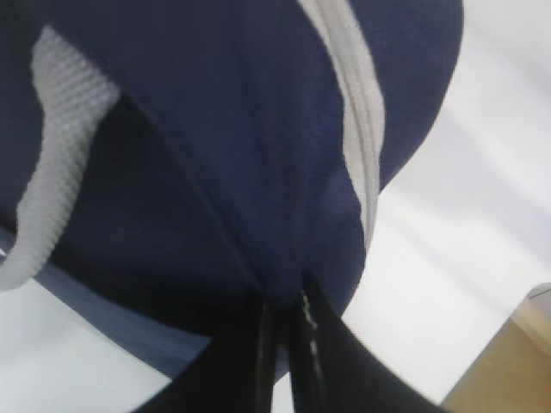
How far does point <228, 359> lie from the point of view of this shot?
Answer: Roughly 7.6 centimetres.
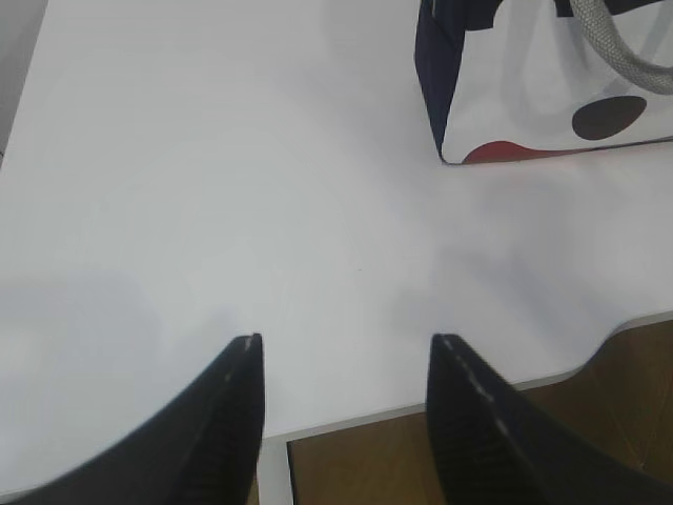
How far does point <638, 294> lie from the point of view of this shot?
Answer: Roughly 35.8 centimetres.
